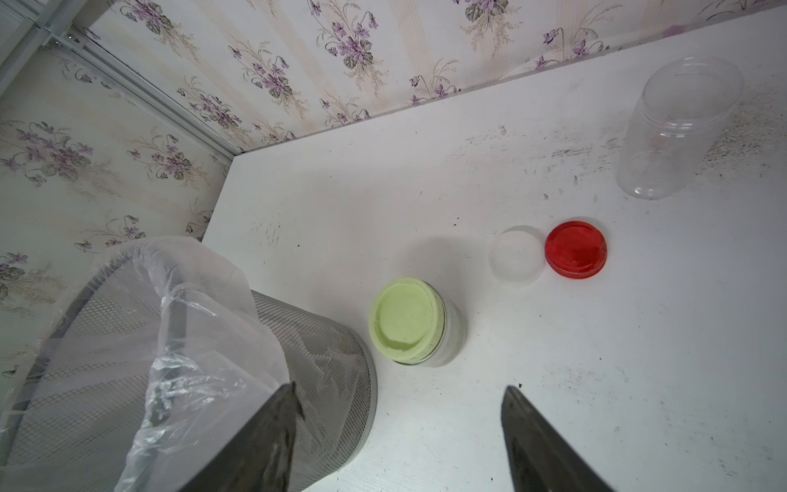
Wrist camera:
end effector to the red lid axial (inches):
8.8
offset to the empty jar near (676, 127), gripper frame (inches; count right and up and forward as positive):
[9.2, 2.6, 7.4]
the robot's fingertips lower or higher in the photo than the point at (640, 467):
higher
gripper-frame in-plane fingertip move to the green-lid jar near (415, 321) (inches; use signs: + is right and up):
[0.7, -4.0]
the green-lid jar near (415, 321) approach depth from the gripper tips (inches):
6.1
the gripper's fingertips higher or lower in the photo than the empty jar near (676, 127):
lower
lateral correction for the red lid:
right
